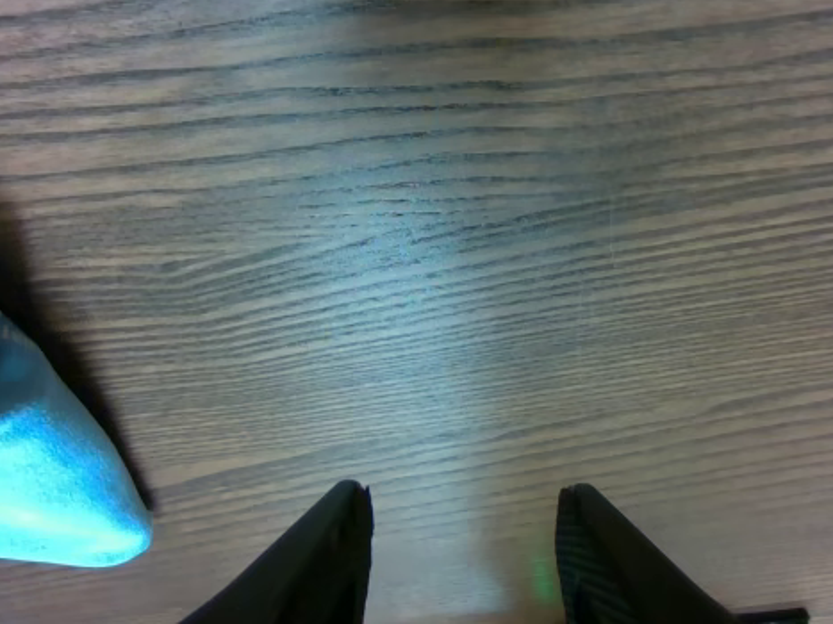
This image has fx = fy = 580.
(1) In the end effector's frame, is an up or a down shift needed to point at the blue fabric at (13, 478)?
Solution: Move the gripper down.
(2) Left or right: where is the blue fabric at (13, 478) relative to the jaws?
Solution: Confirmed: left.
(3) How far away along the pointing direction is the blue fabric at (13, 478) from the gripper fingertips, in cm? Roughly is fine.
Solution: Approximately 7 cm.
